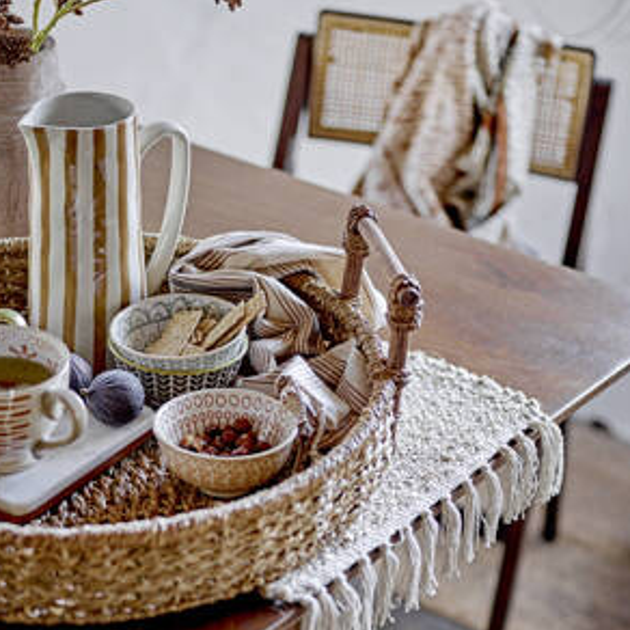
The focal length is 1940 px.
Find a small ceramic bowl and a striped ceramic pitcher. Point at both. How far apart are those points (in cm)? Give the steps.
Small ceramic bowl: pixel (221, 417), depth ~ 161.3 cm
Striped ceramic pitcher: pixel (93, 214), depth ~ 164.7 cm
Difference in the image plane ~ 20.5 cm
Depth difference = 164.7 - 161.3 = 3.4 cm
Total distance = sqrt(difference in the image plane**2 + depth difference**2) = sqrt(20.5**2 + 3.4**2) = 20.8 cm
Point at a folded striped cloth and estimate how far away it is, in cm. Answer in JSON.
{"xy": [288, 322], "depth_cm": 175.0}
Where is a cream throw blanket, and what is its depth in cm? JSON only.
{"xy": [460, 121], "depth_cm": 277.0}
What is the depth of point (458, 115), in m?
2.76
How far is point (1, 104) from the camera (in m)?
1.82
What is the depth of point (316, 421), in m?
1.62
